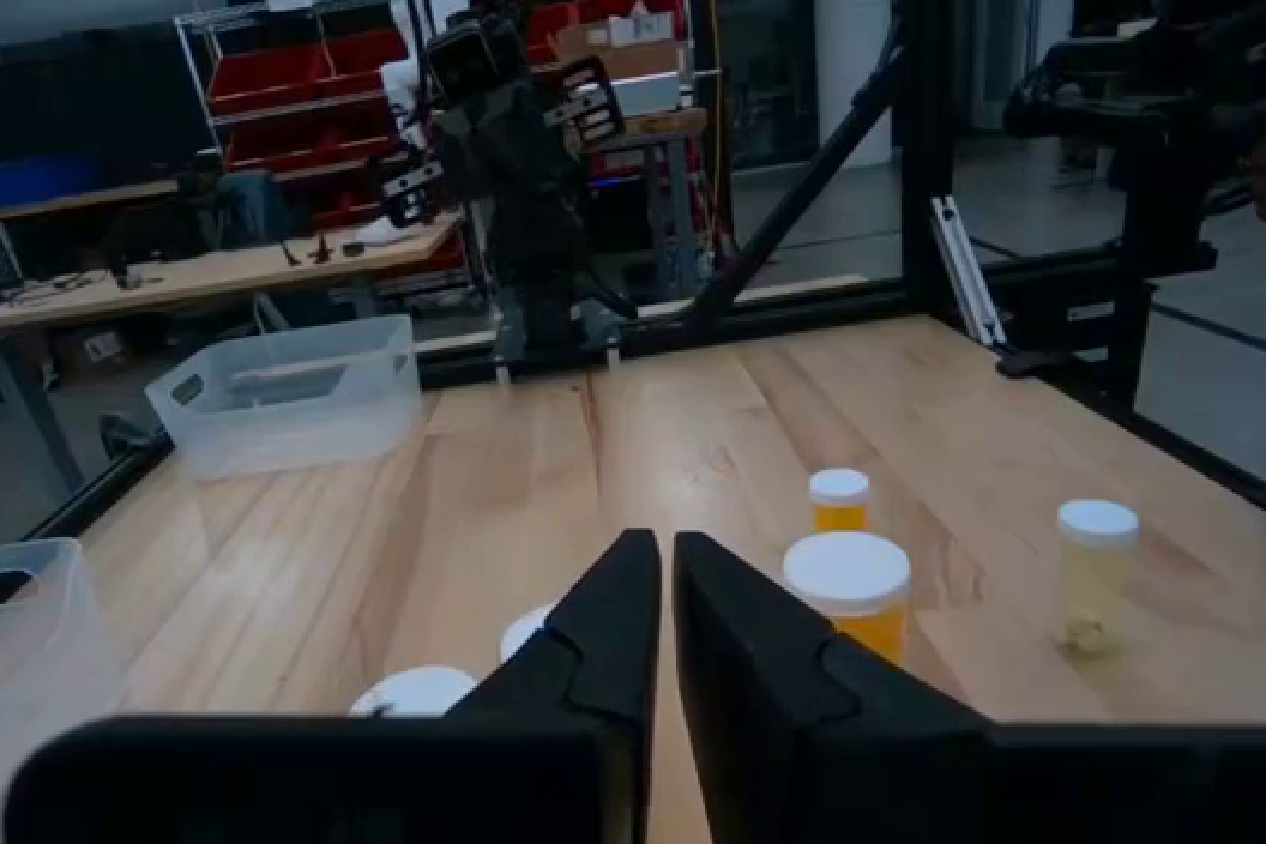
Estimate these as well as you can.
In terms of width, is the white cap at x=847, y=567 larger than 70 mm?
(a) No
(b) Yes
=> a
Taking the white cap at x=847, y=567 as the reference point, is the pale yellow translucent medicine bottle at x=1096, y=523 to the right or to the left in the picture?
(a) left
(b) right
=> b
